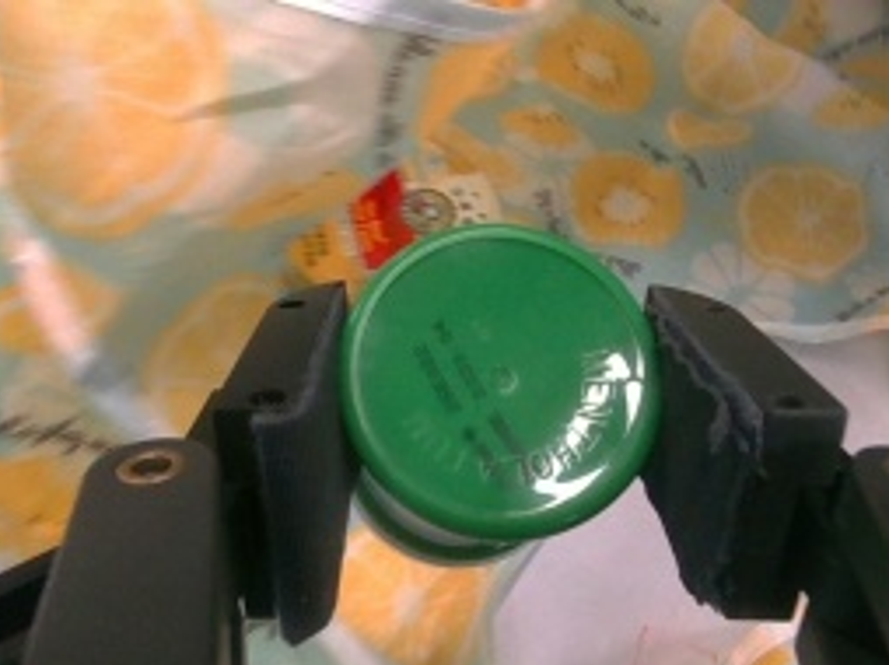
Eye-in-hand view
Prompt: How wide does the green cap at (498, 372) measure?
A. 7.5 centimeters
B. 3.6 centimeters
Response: B

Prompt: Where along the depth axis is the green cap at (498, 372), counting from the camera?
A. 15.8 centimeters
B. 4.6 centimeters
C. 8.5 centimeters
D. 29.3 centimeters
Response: C

